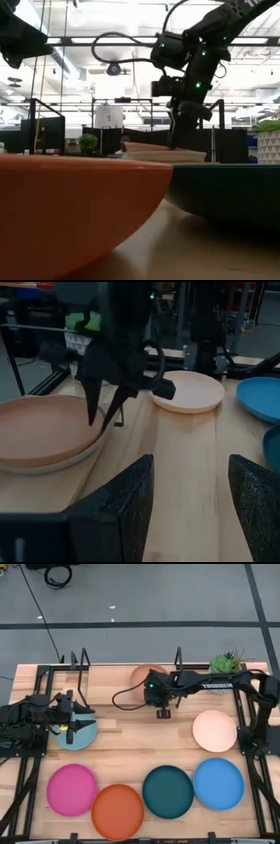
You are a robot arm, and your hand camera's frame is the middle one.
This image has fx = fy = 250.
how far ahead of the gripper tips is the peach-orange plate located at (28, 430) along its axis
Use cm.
28.2
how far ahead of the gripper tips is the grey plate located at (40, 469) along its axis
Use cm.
18.1
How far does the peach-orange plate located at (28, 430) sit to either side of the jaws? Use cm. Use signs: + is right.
-24.6
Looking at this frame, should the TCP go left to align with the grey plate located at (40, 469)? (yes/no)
yes
